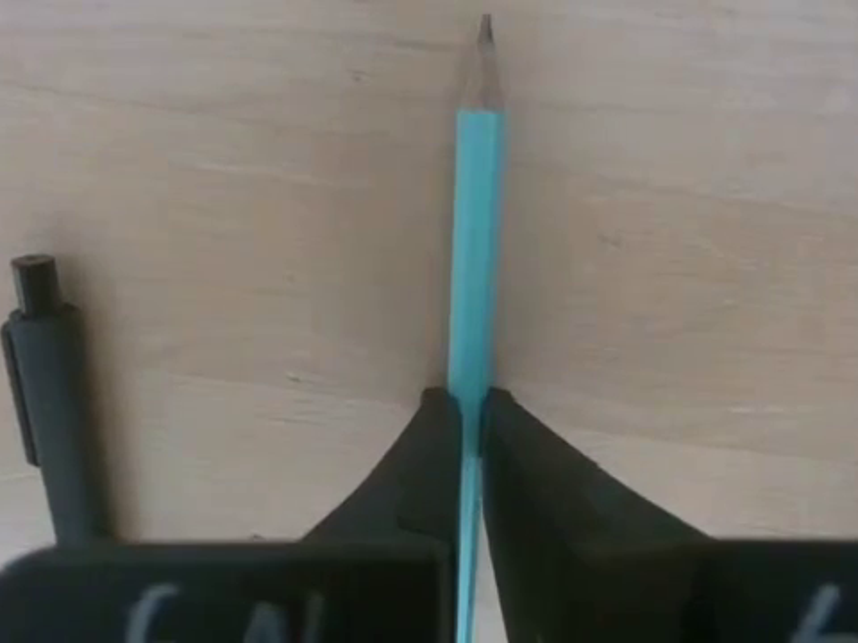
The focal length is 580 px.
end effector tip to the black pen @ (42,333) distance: 77 millimetres
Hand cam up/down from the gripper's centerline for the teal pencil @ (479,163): Up
